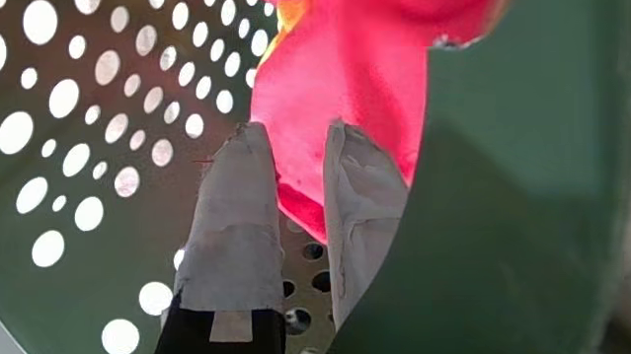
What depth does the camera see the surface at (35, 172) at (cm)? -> 25.6 cm
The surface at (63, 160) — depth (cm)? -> 26.7 cm
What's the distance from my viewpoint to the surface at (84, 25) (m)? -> 0.265 m
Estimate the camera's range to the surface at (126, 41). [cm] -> 28.9 cm
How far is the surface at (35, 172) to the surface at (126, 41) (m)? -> 0.076 m
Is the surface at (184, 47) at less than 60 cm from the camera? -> Yes
